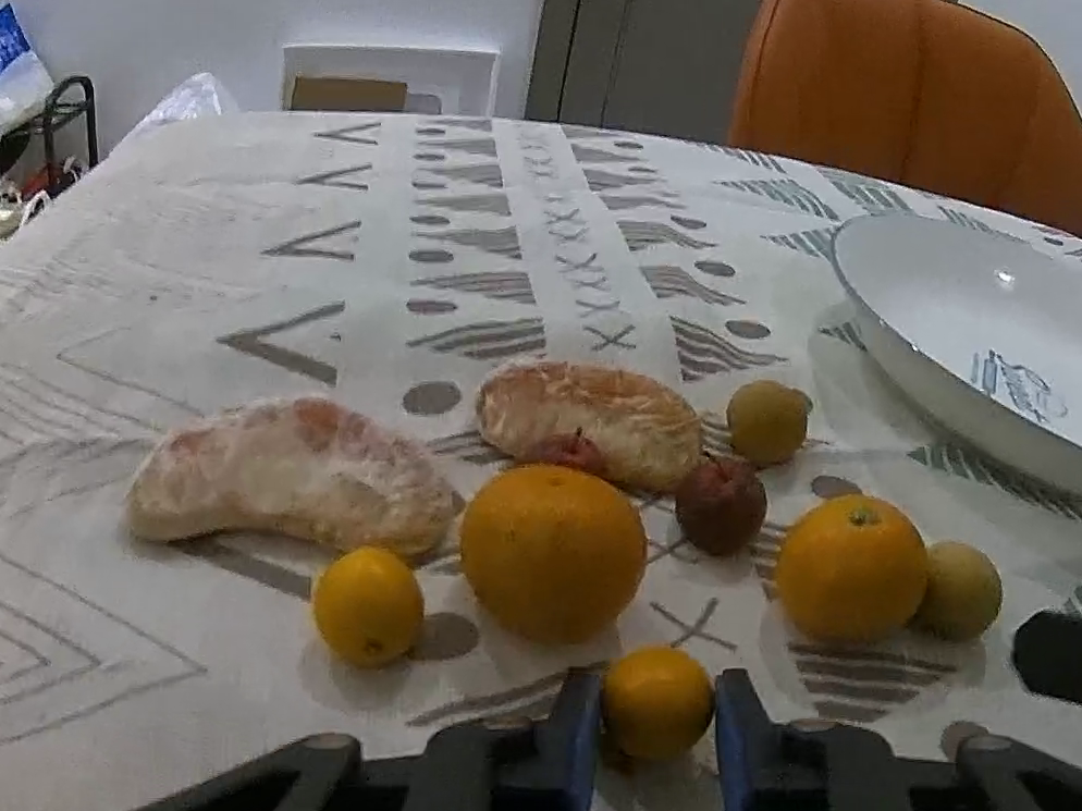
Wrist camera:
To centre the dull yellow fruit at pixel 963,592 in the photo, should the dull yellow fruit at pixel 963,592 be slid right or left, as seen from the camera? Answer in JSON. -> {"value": "left"}
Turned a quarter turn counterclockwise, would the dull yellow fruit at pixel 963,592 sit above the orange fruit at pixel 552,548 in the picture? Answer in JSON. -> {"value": "yes"}
